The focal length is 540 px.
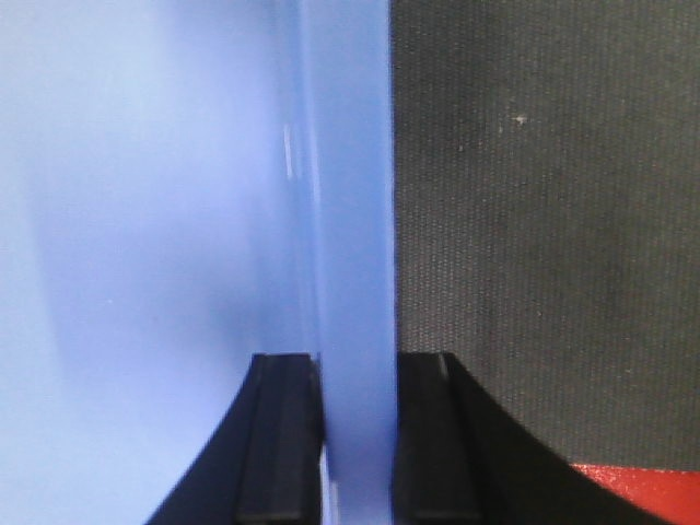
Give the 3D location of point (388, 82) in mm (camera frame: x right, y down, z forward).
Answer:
(6, -24, 79)

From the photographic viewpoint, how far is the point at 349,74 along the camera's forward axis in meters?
0.08

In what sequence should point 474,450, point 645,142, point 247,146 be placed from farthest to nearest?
1. point 645,142
2. point 247,146
3. point 474,450

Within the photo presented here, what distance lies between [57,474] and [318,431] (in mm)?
123

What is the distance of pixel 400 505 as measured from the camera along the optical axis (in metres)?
0.08

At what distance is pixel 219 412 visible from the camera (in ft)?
0.55

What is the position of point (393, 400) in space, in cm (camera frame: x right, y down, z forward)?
(0.7, 2.6, 9.2)

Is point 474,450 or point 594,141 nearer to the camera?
point 474,450

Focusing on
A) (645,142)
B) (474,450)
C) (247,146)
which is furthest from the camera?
(645,142)

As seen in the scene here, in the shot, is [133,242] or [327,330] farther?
[133,242]

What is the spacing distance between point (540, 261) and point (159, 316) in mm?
139

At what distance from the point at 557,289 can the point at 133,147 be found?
0.16 meters

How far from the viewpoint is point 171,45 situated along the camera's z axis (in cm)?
14.7

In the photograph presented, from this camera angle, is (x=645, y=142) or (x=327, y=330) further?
(x=645, y=142)

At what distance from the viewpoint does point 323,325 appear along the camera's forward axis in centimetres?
8.9

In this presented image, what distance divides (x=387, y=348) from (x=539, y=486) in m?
0.03

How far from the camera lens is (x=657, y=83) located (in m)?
0.19

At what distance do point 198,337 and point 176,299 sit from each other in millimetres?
13

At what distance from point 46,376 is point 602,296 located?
195 mm

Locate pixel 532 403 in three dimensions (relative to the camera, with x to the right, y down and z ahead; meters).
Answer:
(0.073, 0.063, 0.218)

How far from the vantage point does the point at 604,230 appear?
0.21 metres

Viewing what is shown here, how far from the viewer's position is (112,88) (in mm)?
150

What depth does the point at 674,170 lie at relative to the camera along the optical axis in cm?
19.9
